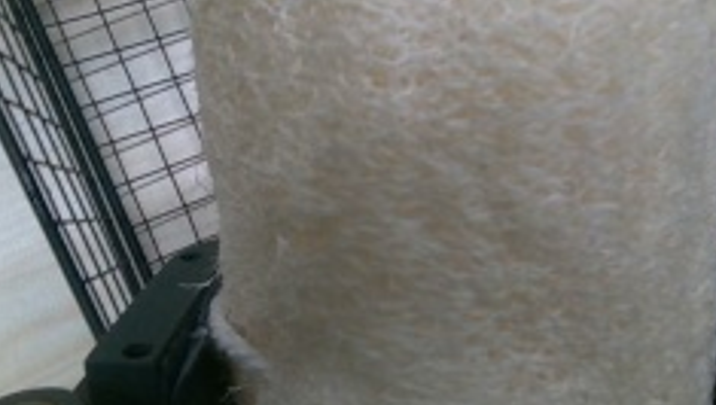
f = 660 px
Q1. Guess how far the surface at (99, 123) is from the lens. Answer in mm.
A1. 209 mm

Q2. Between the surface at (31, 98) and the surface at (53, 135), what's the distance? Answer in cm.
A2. 1.2 cm

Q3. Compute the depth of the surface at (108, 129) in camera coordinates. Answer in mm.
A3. 209 mm

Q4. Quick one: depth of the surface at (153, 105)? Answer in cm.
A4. 21.3 cm

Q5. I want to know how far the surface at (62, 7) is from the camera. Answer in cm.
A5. 20.8 cm

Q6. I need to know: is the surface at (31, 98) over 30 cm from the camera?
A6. no

